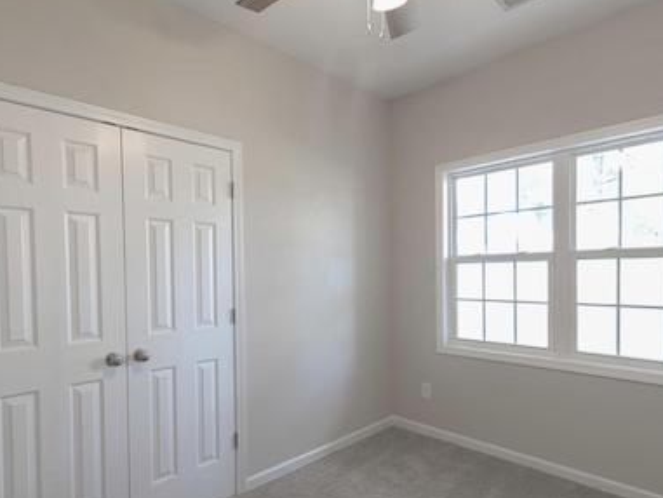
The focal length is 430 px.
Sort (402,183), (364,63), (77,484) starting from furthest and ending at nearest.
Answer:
(402,183), (364,63), (77,484)

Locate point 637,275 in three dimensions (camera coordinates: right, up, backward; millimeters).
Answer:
(1770, -173, -2544)

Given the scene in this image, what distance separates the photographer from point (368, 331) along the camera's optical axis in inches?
136

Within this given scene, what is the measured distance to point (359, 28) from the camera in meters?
2.66

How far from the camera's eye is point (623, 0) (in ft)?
8.13

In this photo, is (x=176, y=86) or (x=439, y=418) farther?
(x=439, y=418)

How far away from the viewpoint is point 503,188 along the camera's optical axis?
3.15m

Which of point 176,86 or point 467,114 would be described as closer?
point 176,86

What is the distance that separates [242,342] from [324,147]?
1.50 metres

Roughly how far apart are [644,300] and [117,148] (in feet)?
9.73

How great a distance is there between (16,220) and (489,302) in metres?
2.87

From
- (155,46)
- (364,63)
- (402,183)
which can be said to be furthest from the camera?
(402,183)

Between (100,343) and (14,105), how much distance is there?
107cm

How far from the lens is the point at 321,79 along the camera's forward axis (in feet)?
10.4

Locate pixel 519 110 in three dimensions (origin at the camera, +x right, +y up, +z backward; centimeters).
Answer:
(123, 89, -298)

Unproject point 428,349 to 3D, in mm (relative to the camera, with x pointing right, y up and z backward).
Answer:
(767, -812, -3394)

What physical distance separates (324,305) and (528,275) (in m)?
1.42

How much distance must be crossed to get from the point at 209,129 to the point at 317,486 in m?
2.22

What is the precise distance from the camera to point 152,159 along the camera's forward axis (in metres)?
2.25

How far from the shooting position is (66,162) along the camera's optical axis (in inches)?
77.0

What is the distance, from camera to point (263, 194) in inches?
109

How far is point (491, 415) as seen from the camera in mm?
3004

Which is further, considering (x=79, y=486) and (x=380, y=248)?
(x=380, y=248)
